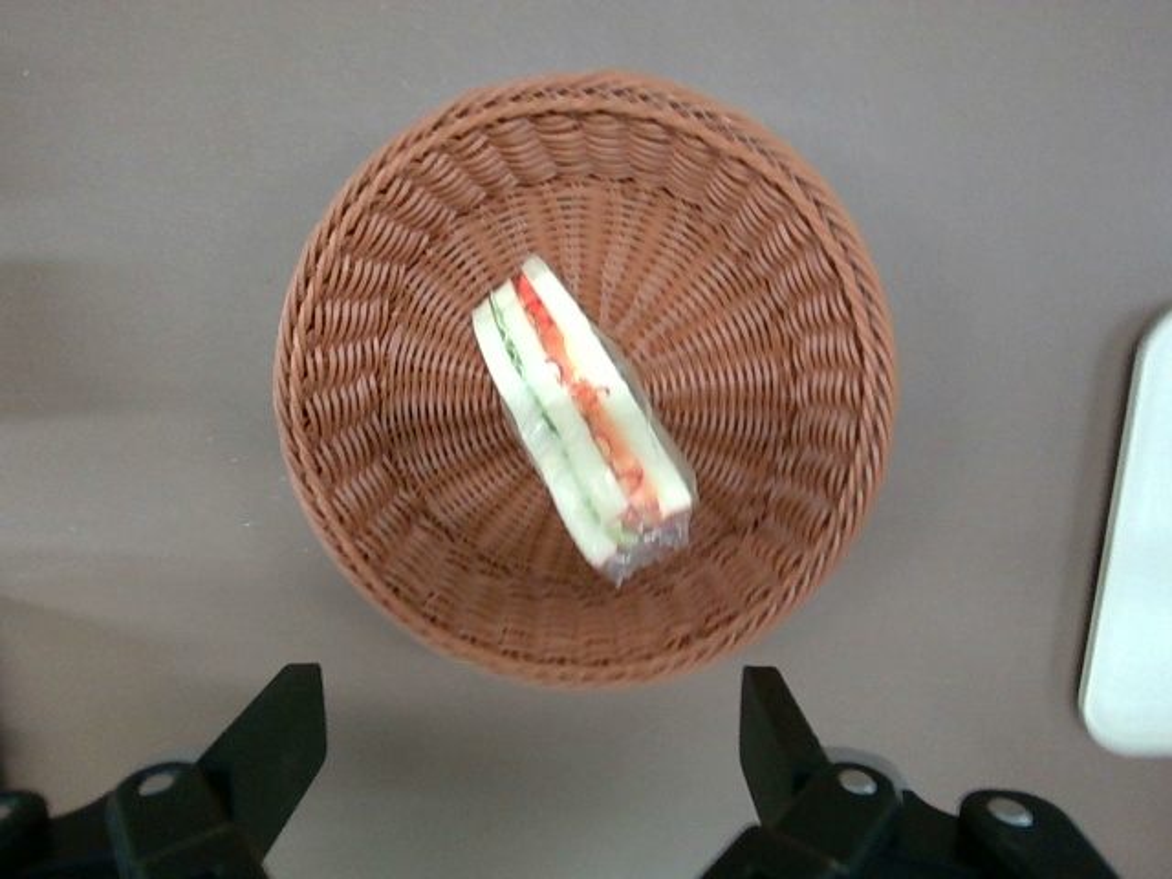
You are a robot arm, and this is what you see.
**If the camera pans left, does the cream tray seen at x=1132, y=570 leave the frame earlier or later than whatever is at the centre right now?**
earlier

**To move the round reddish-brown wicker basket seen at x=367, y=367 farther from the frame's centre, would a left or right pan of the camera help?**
right

